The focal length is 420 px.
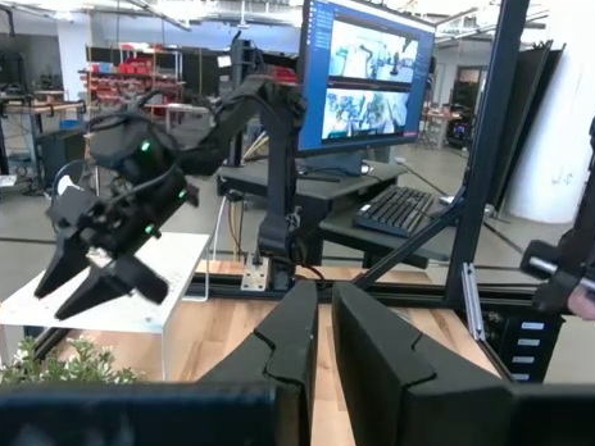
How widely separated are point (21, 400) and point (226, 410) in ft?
0.058

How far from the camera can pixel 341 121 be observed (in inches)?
34.62

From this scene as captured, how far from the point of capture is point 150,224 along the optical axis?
0.445 metres

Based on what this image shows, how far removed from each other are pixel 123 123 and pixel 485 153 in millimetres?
507

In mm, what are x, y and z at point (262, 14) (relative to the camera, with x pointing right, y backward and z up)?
(-340, -3956, 1993)

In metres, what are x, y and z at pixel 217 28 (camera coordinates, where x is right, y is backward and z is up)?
(-0.793, -4.069, 1.916)

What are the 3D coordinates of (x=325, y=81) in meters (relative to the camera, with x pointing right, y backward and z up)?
(0.054, -0.818, 0.278)

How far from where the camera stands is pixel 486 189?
648 mm

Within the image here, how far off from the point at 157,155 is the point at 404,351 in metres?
0.411

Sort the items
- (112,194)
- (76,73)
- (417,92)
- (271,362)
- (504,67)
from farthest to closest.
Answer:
(76,73), (417,92), (504,67), (112,194), (271,362)

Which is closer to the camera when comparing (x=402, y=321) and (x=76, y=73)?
(x=402, y=321)

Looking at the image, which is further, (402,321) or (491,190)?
(491,190)

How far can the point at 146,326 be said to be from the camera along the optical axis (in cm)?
48.2

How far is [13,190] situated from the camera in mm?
3626

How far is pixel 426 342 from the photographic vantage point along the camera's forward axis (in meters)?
0.071

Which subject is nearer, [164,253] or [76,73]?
[164,253]

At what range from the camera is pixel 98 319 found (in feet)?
1.577

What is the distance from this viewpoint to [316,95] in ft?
2.648

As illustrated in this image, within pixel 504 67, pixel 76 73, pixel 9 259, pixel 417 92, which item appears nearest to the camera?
pixel 504 67

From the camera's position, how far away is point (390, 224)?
2.945 feet

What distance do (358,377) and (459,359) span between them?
0.023 meters

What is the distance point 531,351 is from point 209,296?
562 mm

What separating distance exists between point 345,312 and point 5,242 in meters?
3.425
